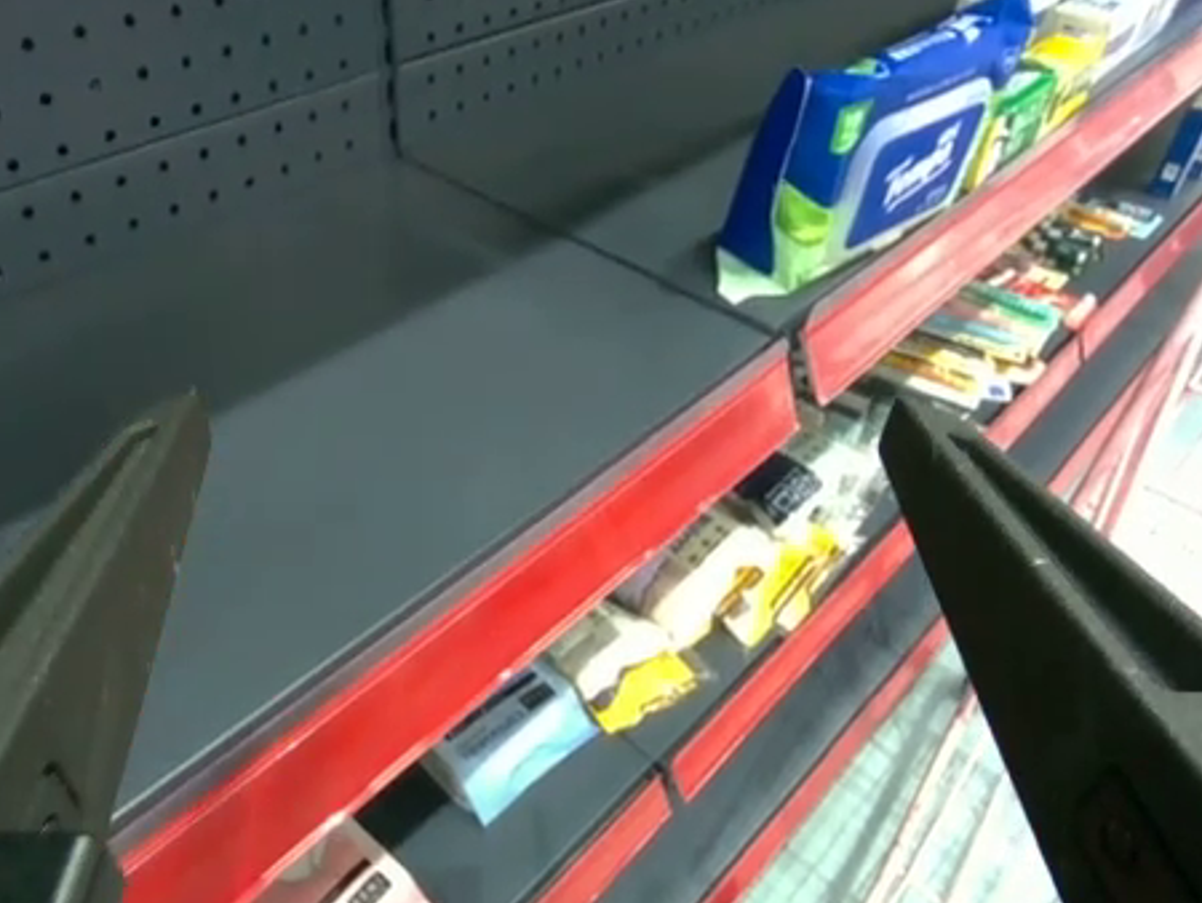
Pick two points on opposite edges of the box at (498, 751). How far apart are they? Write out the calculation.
True size ≈ 12.7 cm
Edge pixels: (449, 792), (573, 690)
Size in pixels = √((573 - 449)² + (792 - 690)²) = 161 px
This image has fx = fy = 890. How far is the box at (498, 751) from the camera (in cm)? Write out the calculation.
Depth = focal length · true size / size in pixels = 890 · 12.7 / 161 = 70.2 cm
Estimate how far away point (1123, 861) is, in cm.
8.1
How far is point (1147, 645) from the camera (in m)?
0.087
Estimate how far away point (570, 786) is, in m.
0.709
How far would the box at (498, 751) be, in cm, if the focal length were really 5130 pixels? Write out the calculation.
Depth = focal length · true size / size in pixels = 5130 · 12.7 / 161 = 404.7 cm
